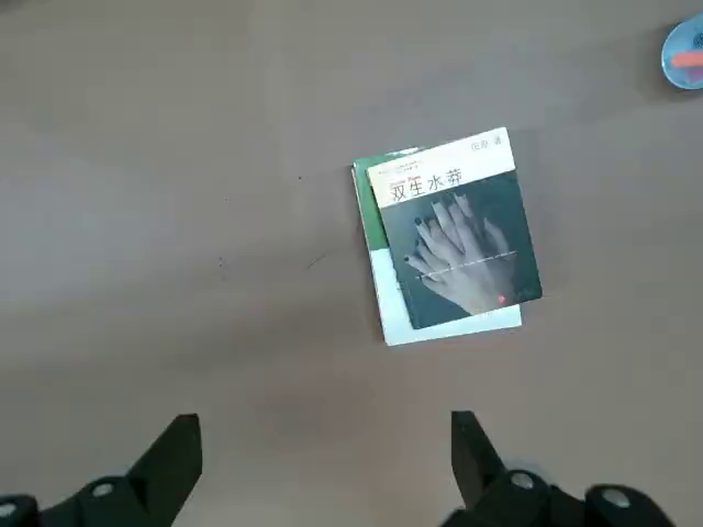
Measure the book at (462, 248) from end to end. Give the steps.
Actual span ~ 20.9 cm
Endpoints: (435, 147), (480, 314)
Span in the image = sqrt((480 - 435)**2 + (314 - 147)**2) = 173 px
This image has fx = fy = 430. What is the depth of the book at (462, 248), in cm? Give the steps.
Distance from the camera = focal length * actual span / span in the image = 430 * 20.9 / 173 = 51.9 cm
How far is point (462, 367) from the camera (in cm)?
59.5
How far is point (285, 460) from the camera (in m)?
0.630
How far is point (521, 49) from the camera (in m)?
0.523
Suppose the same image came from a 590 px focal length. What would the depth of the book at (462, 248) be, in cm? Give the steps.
Distance from the camera = focal length * actual span / span in the image = 590 * 20.9 / 173 = 71.3 cm
